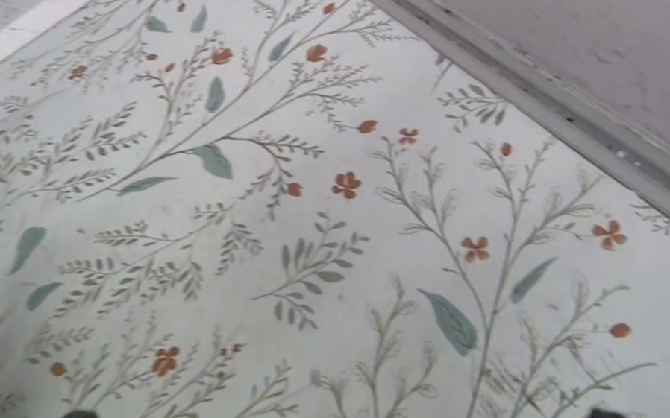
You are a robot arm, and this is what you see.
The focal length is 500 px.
Q: depth of pixel (172, 189)
A: Its depth is about 32 cm.
Q: How far away does pixel (41, 3) sit from the point where this was shot?
A: The camera is 46 cm from pixel (41, 3).
Q: Camera-to-pixel (467, 377) range?
A: Pixel (467, 377) sits about 23 cm away.
Q: For pixel (179, 263) and pixel (80, 95), which is farther from the camera?
A: It's pixel (80, 95).
Q: Distance of pixel (433, 203) from the lens?
A: The depth is 27 cm.
Q: What's the distance from my viewpoint to pixel (647, 187)?
A: 25 cm, roughly.
Q: How much is the distance from pixel (172, 189) to pixel (647, 187)?
A: 27 cm or so.
